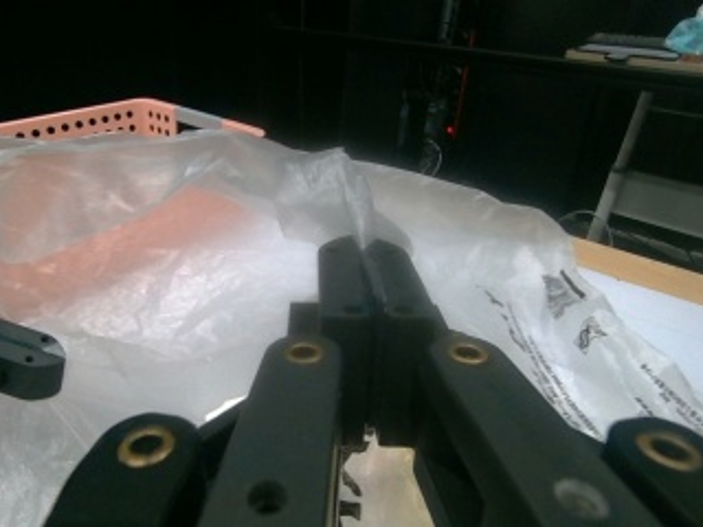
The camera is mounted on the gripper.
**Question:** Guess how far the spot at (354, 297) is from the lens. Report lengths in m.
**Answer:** 0.086

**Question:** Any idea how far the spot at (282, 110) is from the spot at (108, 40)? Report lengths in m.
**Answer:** 0.577

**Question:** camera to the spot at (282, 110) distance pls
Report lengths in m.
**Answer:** 1.540

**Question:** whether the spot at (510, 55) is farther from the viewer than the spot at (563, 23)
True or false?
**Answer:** false

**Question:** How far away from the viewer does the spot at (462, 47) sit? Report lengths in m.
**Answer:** 1.093

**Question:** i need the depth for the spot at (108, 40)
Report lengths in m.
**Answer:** 1.077

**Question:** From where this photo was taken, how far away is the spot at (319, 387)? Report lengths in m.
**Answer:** 0.064

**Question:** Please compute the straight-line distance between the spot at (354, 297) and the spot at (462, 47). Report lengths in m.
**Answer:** 1.149

